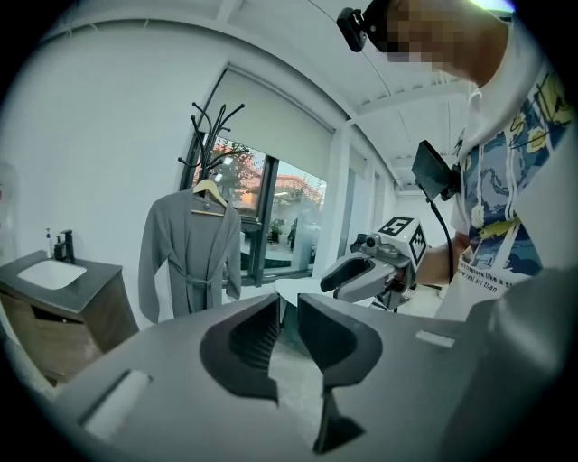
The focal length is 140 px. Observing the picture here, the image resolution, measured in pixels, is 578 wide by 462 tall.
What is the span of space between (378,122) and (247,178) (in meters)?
2.115

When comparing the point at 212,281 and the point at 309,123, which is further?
the point at 309,123

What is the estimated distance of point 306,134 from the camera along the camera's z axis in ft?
4.580

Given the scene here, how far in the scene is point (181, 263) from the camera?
0.476m

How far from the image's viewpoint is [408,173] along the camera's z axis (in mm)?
2573

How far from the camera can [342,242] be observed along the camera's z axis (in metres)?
2.228

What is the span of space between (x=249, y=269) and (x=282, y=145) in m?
1.340

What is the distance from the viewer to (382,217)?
8.606ft

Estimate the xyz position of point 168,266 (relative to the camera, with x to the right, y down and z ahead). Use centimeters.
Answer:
(-50.2, 15.3, 44.1)

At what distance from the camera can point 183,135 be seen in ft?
2.013

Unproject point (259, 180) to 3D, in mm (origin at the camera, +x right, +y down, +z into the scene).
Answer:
(-300, -480, 1279)

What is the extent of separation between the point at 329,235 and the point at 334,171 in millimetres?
817

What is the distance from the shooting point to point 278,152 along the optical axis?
1220mm

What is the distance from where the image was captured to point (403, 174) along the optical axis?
2697 millimetres

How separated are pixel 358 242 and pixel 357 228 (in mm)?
271

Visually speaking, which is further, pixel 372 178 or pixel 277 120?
pixel 372 178

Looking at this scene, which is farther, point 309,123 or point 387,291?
point 309,123
